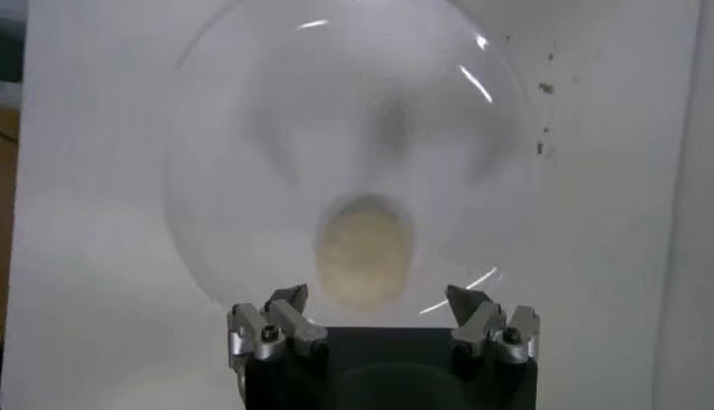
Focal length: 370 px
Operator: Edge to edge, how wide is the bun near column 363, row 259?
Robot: ~0.082 m
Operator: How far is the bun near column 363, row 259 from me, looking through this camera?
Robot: ~0.325 m
